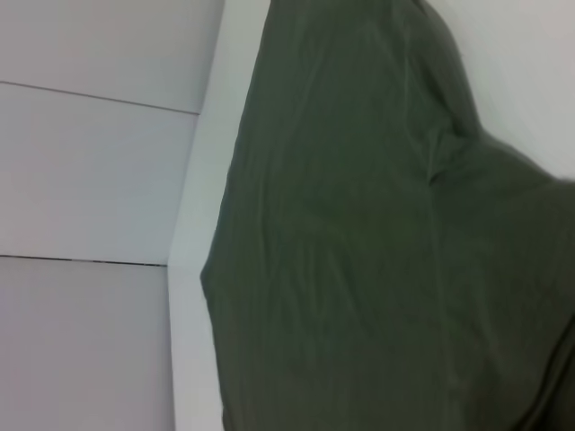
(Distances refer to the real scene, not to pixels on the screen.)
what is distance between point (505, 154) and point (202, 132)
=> 80.0 centimeters
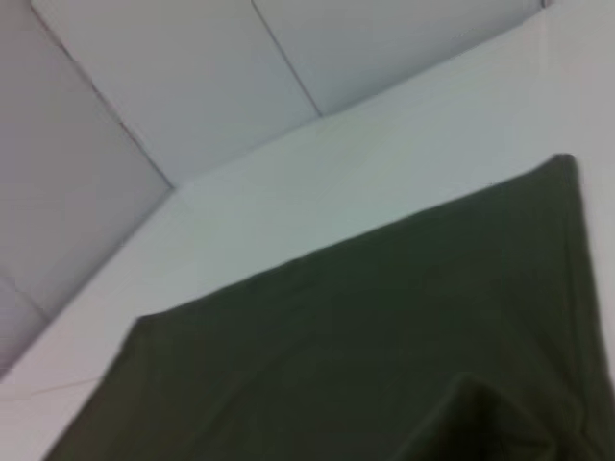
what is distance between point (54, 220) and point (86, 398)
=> 50.1 centimeters
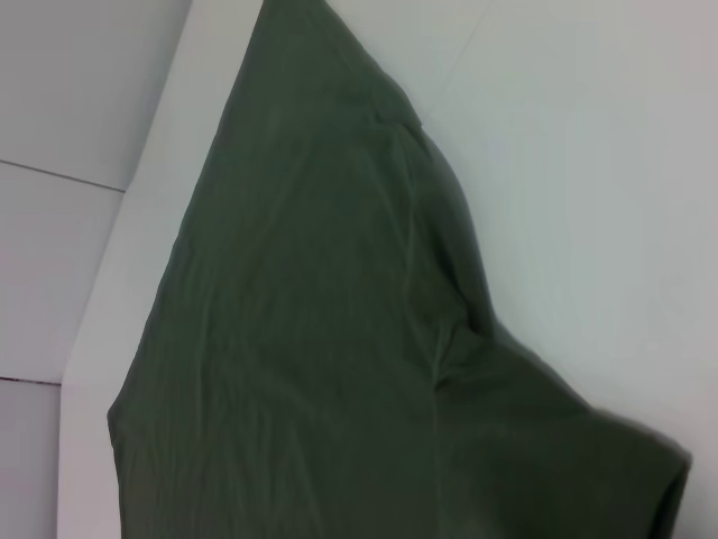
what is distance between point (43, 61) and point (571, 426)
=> 81.3 centimeters
